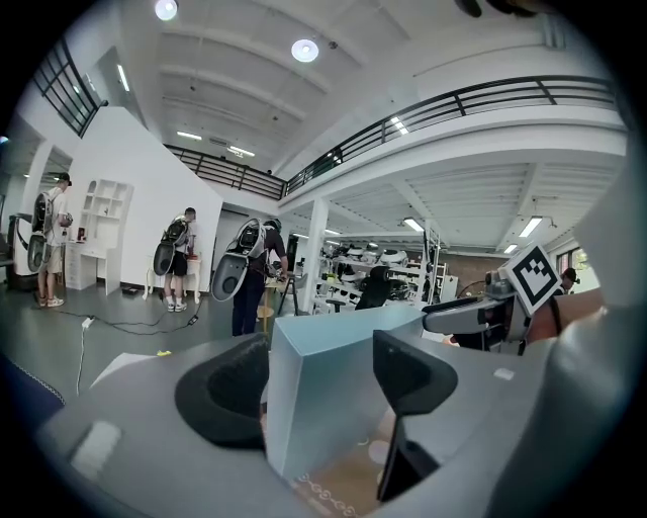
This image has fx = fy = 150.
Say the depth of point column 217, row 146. 534 cm
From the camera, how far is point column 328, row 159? 336 cm
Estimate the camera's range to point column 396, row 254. 183 cm
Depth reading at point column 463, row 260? 475 cm
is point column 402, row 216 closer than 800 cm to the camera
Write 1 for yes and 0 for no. 1
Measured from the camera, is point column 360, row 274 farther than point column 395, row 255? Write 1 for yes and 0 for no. 1
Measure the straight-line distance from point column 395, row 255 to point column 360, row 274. 80 cm
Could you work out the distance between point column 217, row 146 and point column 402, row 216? 839 cm
